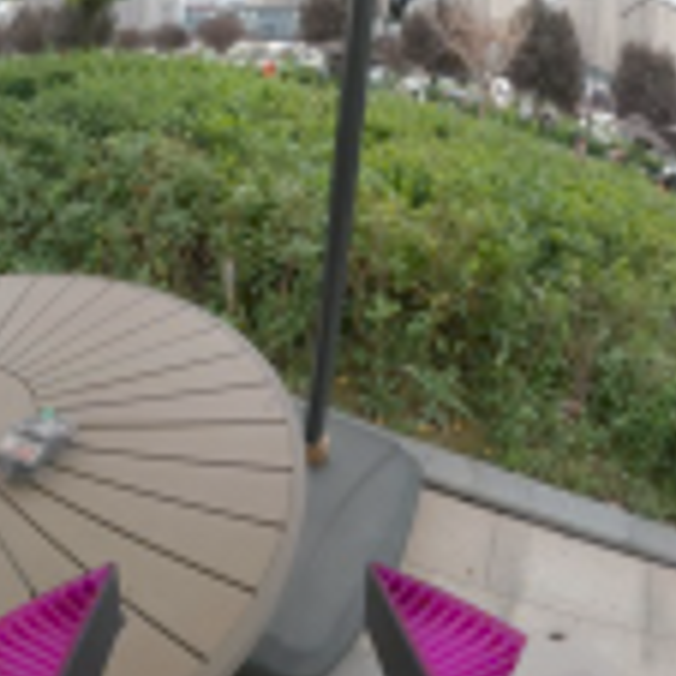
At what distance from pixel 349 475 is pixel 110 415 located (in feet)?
3.655

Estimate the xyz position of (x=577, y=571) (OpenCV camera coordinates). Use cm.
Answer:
(84.4, 75.1, 150.6)

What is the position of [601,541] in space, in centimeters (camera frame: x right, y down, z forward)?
(98.8, 69.7, 161.8)

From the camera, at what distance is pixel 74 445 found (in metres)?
0.490

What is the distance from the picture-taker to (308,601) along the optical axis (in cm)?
116.7

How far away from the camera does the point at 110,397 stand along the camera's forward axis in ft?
1.861

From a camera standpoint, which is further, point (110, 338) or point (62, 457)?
point (110, 338)

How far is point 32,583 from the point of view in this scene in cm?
33.9

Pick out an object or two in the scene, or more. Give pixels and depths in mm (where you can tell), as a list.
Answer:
- green hedge (535, 278)
- umbrella pole (343, 248): 1128 mm

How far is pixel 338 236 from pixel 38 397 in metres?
0.728

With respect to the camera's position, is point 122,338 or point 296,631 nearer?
point 122,338

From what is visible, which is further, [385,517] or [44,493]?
[385,517]

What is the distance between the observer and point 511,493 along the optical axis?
173.5 centimetres

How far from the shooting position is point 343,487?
1.519 m

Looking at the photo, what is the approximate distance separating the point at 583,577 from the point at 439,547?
54.1cm

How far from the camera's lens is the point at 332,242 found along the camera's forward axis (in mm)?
1121

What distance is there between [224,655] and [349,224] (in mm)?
911

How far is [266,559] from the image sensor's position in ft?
1.373
